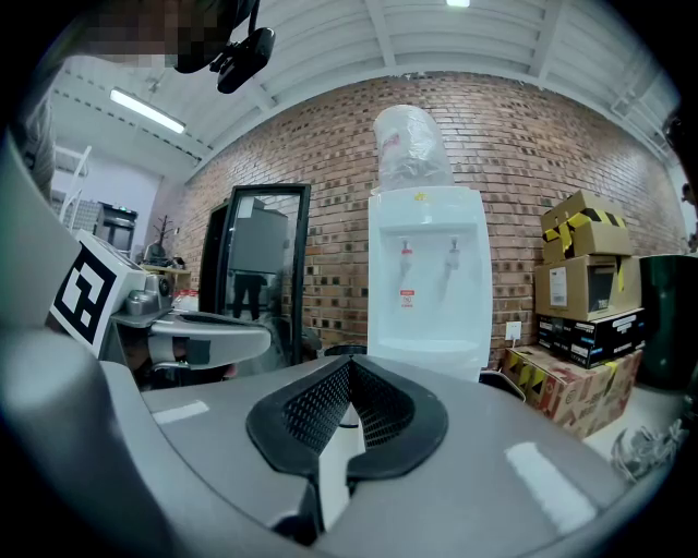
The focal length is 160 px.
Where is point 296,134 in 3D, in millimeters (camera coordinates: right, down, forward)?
(-484, -1259, 1157)

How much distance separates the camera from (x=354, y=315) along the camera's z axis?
0.841 metres

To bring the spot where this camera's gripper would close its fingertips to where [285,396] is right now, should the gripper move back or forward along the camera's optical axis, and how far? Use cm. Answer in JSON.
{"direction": "back", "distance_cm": 5.3}

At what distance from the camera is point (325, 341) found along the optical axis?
88.2cm

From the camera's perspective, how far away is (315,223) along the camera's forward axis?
97.5cm

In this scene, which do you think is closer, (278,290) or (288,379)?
(288,379)

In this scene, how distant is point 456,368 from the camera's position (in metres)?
0.317

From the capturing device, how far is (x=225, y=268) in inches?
23.91

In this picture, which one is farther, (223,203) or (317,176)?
(317,176)

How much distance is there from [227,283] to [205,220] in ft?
5.535

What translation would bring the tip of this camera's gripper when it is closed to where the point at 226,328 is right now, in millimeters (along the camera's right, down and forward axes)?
(-97, -9, 8)

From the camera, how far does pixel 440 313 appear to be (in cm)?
36.9

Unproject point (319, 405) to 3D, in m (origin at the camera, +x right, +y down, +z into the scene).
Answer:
(-0.015, 0.064, 0.068)

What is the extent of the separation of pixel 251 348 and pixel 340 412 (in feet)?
0.308

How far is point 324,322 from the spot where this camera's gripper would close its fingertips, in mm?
827

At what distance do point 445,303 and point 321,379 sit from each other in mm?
384

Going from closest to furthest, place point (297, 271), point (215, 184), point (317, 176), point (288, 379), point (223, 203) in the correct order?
point (288, 379), point (297, 271), point (223, 203), point (317, 176), point (215, 184)

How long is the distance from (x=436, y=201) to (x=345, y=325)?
710mm

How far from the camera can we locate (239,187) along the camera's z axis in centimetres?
63.3

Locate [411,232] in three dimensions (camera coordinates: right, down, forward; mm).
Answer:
(154, -109, 393)

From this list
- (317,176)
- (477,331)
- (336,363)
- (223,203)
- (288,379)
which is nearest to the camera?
(288,379)

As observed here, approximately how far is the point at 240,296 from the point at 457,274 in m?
0.786

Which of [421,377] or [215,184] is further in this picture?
[215,184]

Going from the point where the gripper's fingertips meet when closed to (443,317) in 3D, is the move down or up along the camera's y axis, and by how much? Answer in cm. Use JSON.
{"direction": "down", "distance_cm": 4.9}

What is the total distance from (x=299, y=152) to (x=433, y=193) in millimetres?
1250

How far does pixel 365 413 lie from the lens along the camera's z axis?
0.260 feet

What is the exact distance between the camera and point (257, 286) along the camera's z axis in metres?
0.646
